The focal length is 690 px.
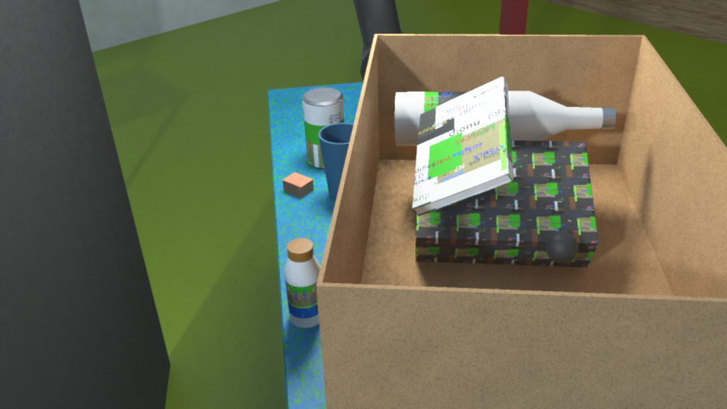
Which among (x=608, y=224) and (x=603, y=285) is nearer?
(x=603, y=285)

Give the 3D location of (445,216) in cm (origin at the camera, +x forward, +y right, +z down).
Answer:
(89.2, 10.5, 1.5)

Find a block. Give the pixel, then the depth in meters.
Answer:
(298,185), 1.072 meters

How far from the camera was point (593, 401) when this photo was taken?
0.598 m

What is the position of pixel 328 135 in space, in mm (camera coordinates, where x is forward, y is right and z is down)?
(1054, -54, -105)

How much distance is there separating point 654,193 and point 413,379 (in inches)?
20.40

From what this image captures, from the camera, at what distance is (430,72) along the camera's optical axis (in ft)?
3.535

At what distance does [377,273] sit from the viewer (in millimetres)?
913

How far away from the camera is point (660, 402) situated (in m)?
0.592

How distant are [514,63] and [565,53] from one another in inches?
2.96

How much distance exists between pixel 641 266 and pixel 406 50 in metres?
0.463

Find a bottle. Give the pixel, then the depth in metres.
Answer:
(302,283), 0.796 metres

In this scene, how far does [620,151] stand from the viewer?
3.664ft

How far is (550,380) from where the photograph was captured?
589 mm

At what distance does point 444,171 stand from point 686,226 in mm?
296

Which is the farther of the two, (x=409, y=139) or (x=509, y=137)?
(x=409, y=139)

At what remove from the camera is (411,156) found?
45.72 inches

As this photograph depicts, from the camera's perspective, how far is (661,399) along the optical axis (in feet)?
1.934

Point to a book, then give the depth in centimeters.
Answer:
[463,148], 83.5 centimeters

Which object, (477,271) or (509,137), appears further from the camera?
(477,271)

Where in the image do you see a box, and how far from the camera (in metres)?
[518,213], 0.888 metres
